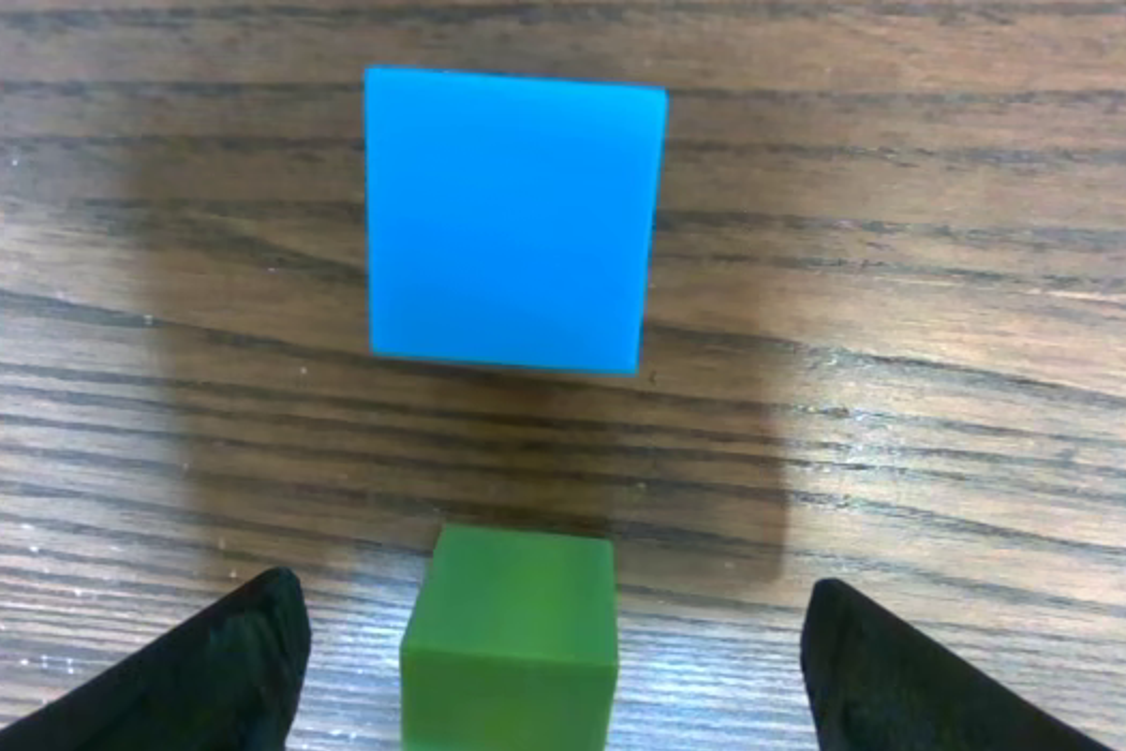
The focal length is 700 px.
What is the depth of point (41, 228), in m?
0.092
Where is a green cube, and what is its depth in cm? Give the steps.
Location: (507, 646)
Endpoints: (402, 649), (616, 649)
Size in the image = 616 - 402 = 214 px
Actual size: about 2.5 cm
Distance = focal length * actual size / size in the image = 700 * 2.5 / 214 = 8.2 cm
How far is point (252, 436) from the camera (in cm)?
10.2
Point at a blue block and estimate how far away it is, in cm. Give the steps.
Location: (513, 159)
Endpoints: (495, 364), (517, 78)
Size in the image = sqrt((517 - 495)^2 + (364 - 78)^2) = 287 px
Actual size: about 2.6 cm
Distance = focal length * actual size / size in the image = 700 * 2.6 / 287 = 6.3 cm
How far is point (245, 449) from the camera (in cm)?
10.3
